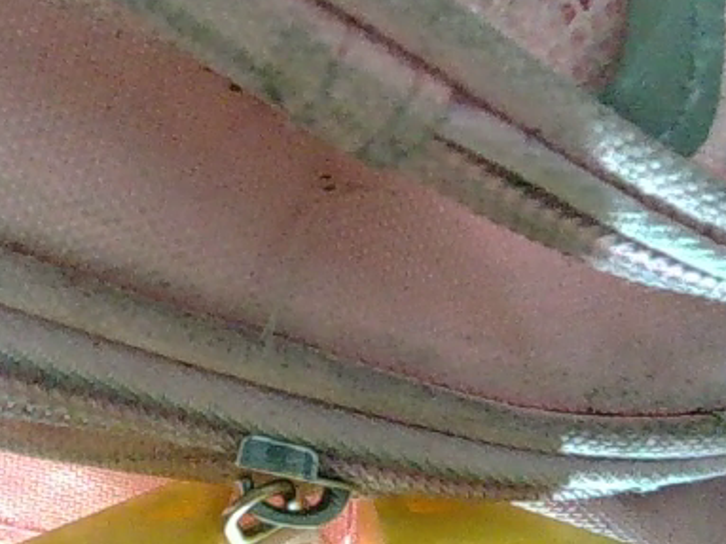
Compute the norm of the vector from pixel (294, 510) to pixel (378, 514). Use millimeters.
9 millimetres

Depth estimate for pixel (594, 326), please. Use millimeters.
78 millimetres

Give the depth of pixel (230, 199) relative to the camera. Use millimeters.
62 millimetres

